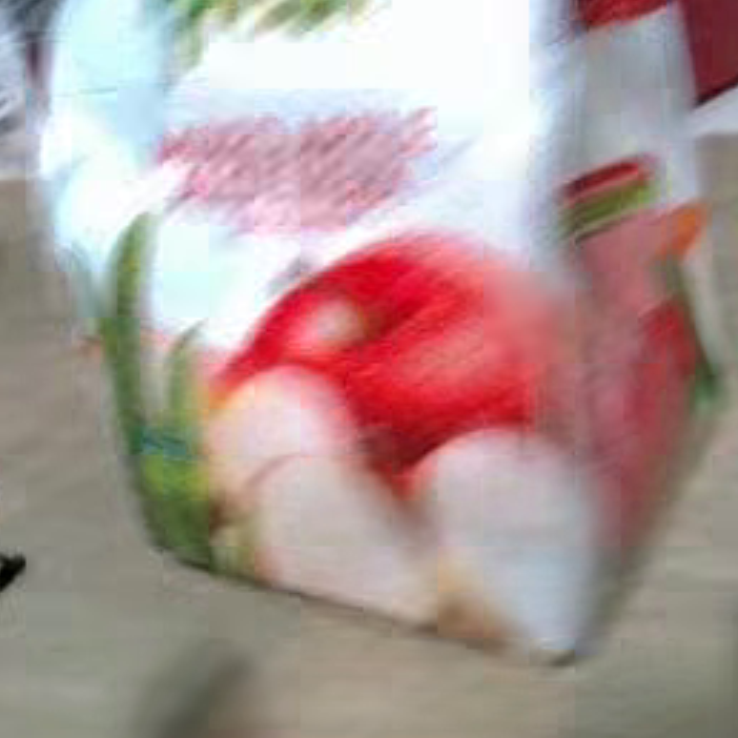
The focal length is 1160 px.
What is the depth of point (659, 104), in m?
0.150
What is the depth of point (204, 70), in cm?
14.7
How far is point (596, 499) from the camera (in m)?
0.142
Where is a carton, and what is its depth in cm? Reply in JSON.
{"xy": [384, 210], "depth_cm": 13.6}
